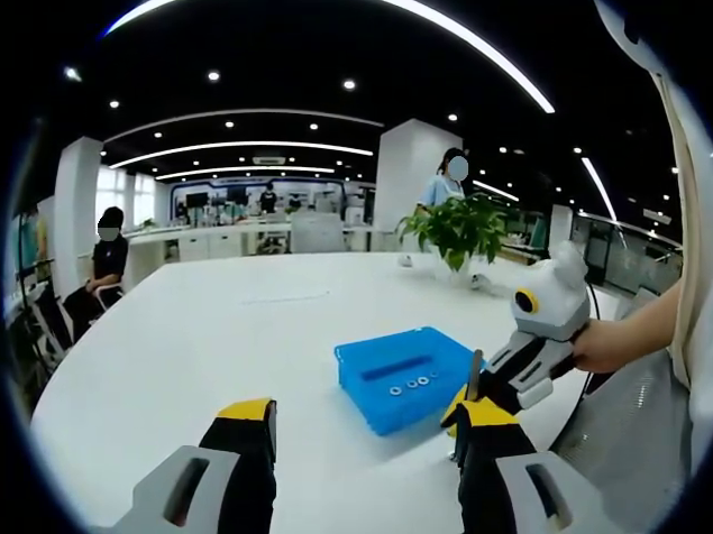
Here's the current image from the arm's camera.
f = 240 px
<question>Which of point (229, 152) and the potted plant at pixel (462, 227) is at the greater distance from the camera?</question>
<answer>point (229, 152)</answer>
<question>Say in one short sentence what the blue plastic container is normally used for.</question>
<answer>It is used for holding or storing small items.</answer>
<question>Check whether the distance from the camera to point (445, 366) is below 18 centimeters.</question>
<answer>no</answer>
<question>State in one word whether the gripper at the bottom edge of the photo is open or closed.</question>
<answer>Open</answer>
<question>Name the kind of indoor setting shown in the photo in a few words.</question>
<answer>An open-plan office or lab</answer>
<question>Point (485, 282) — depth, in centimetres?</question>
<answer>73.6</answer>
